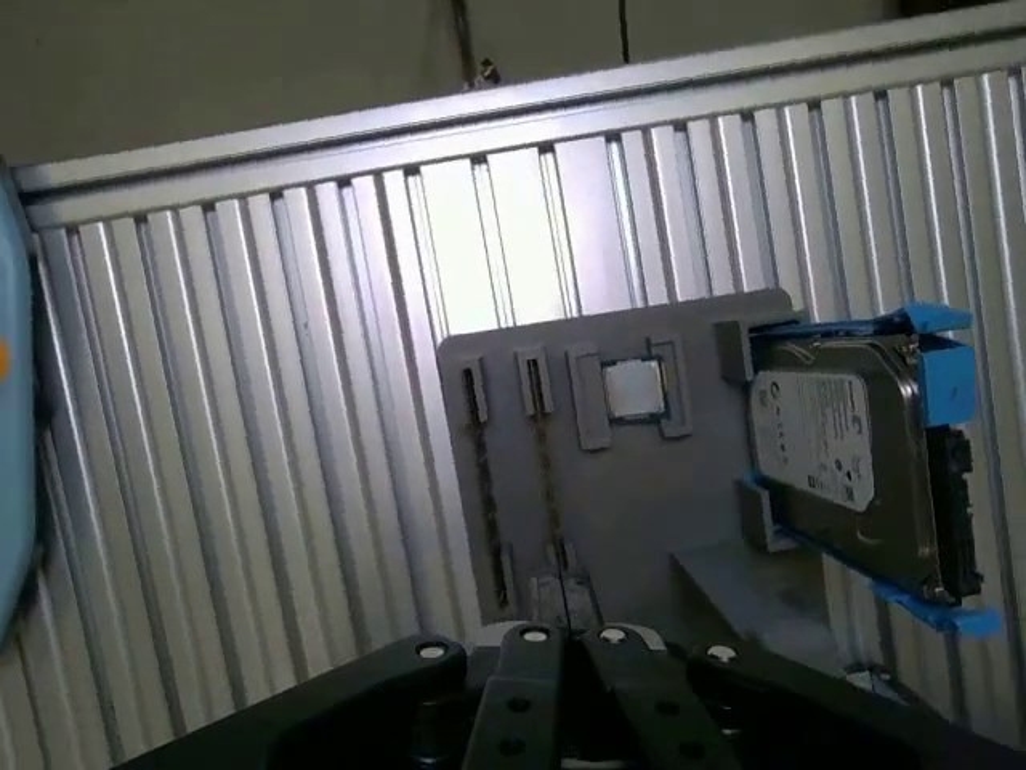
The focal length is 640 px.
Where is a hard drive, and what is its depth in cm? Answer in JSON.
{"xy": [863, 480], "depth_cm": 25.7}
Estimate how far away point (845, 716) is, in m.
0.086
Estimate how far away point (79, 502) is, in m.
0.371
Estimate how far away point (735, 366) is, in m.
0.341
